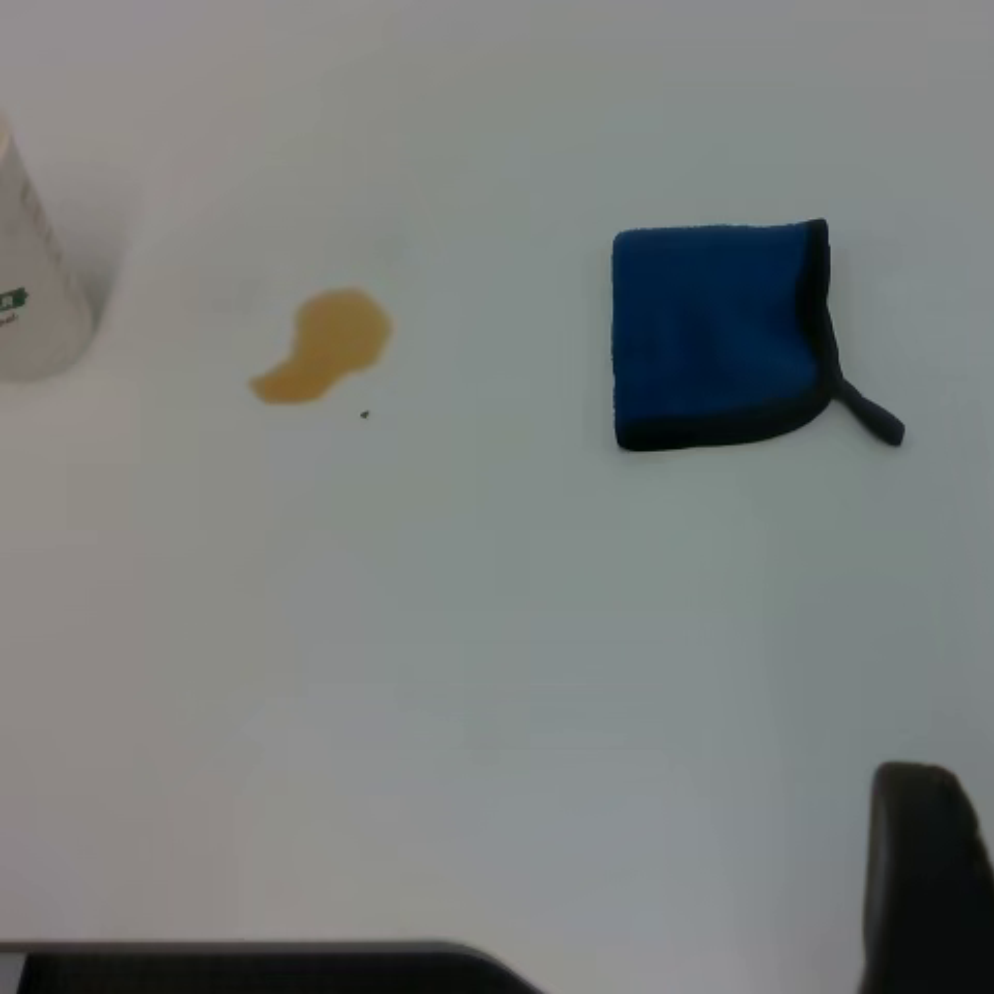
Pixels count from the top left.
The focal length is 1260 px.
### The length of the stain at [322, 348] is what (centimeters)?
About 7.6 cm.

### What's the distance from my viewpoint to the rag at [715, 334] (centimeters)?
About 59.6 cm.

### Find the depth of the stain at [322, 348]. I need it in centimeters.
About 61.8 cm.

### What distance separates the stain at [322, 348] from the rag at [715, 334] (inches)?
About 7.6 in.

